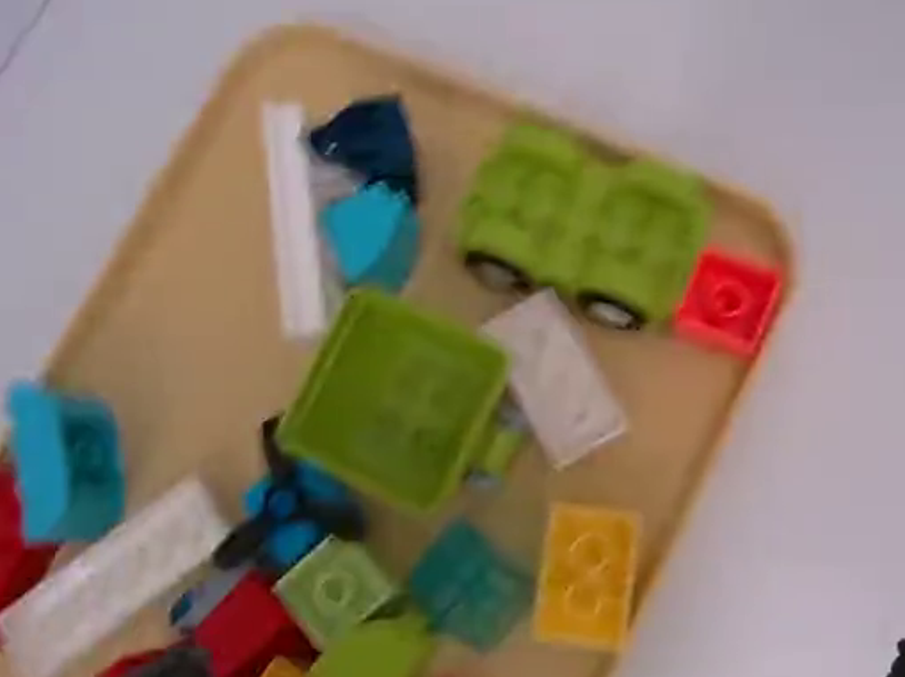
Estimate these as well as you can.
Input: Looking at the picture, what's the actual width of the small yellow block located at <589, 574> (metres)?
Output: approximately 0.034 metres
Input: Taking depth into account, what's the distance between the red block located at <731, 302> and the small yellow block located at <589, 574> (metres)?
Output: approximately 0.114 metres
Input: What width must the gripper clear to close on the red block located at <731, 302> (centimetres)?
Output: approximately 3.3 centimetres
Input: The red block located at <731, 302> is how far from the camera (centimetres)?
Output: approximately 26.1 centimetres
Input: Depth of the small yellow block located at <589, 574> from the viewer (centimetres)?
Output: approximately 24.5 centimetres
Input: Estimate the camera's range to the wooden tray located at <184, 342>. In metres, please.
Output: approximately 0.301 metres
